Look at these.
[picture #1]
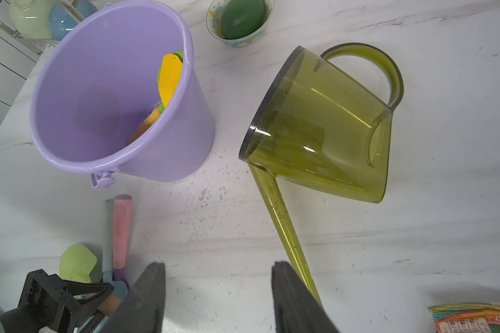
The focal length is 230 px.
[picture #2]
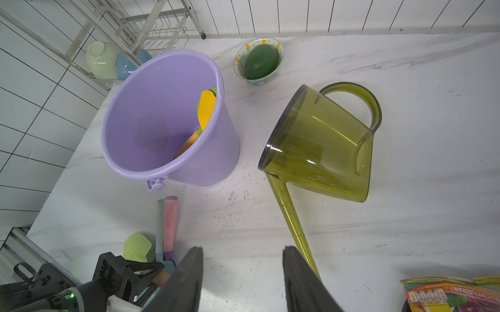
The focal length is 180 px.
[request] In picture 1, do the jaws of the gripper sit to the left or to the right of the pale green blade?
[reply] right
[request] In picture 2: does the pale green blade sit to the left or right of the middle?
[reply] left
